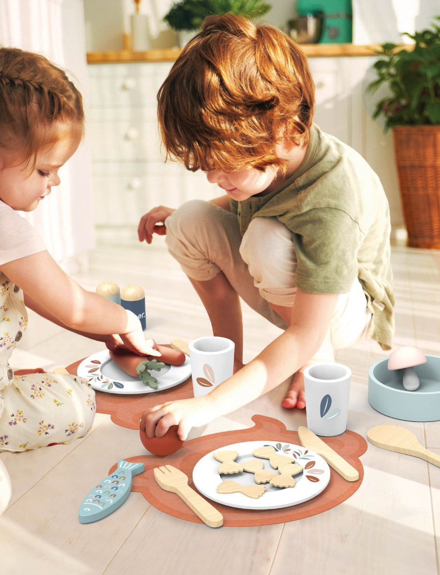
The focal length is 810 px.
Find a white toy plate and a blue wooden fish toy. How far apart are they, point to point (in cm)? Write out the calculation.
White toy plate: at (272, 492), depth ≈ 90.1 cm
Blue wooden fish toy: at (109, 492), depth ≈ 91.5 cm
Difference across the image ≈ 18.2 cm
Depth difference = 91.5 - 90.1 = 1.4 cm
Straight-line distance = sqrt(difference across the image^2 + depth difference^2) = sqrt(18.2^2 + 1.4^2) = 18.3 cm
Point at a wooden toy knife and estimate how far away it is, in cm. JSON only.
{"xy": [326, 454], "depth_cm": 97.6}
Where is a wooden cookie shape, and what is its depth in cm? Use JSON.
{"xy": [241, 489], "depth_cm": 90.2}
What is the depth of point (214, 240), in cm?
123.8
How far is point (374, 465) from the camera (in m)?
0.972
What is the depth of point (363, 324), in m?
1.177
